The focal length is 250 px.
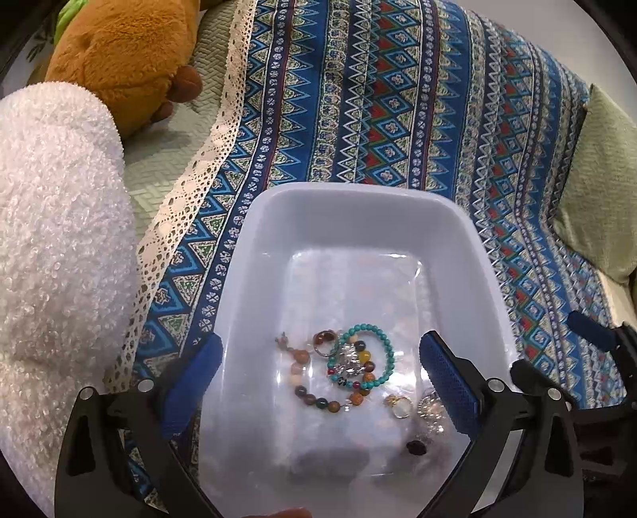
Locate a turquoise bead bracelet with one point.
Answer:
(387, 354)

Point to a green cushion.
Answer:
(601,191)

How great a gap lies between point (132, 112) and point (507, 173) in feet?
1.704

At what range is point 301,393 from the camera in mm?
177

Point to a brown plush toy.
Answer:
[127,59]

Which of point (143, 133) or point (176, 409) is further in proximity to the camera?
point (143, 133)

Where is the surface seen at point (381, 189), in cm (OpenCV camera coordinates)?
(6.2, -7.3, 22.6)

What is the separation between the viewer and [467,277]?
0.630 ft

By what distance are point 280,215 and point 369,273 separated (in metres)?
0.108

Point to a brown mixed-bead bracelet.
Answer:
[302,392]

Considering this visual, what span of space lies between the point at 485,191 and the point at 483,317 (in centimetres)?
24.8

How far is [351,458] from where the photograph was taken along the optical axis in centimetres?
15.0

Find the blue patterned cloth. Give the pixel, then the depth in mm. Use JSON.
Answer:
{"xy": [398, 99], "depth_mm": 269}

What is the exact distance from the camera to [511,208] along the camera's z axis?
31.1cm

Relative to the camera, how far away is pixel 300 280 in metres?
0.246

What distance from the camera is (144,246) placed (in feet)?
0.569

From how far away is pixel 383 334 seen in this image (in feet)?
0.683

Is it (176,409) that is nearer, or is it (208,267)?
(176,409)

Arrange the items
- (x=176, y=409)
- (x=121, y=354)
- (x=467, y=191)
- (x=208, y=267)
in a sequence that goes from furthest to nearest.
(x=467, y=191)
(x=208, y=267)
(x=121, y=354)
(x=176, y=409)

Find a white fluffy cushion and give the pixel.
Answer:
(51, 239)

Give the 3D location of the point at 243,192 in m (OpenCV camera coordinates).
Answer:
(-0.084, -0.082, 0.260)

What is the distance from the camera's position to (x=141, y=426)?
0.138 feet

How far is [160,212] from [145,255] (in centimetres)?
5.0
